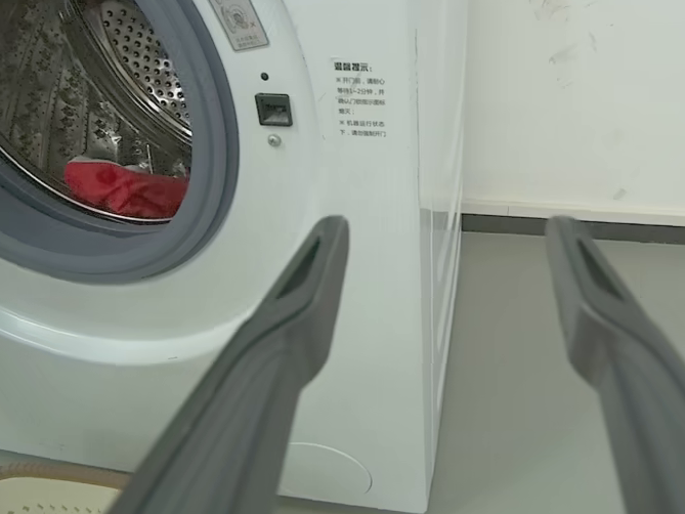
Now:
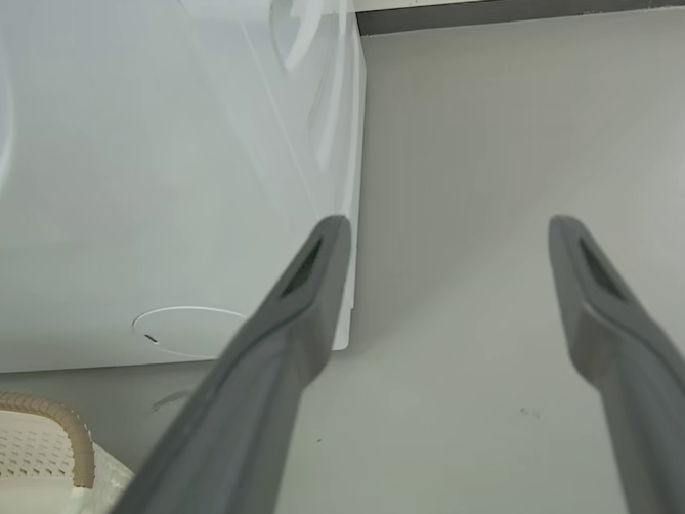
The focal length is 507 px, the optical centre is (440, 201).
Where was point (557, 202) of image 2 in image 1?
hidden
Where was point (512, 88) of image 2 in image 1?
hidden
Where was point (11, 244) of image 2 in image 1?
hidden
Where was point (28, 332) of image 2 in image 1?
hidden
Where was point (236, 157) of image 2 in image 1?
[410, 338]
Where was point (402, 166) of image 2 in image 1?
[485, 350]
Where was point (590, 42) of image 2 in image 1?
[655, 267]
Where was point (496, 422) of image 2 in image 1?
out of view
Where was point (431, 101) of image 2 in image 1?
[513, 297]
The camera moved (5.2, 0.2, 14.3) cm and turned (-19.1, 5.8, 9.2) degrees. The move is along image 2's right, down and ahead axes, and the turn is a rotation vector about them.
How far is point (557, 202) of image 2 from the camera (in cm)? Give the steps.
Same point in image 1: hidden, so can't triangulate
Depth ~ 61.5 cm
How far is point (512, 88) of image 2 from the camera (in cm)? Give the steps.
Same point in image 1: hidden, so can't triangulate
Depth ~ 76.1 cm
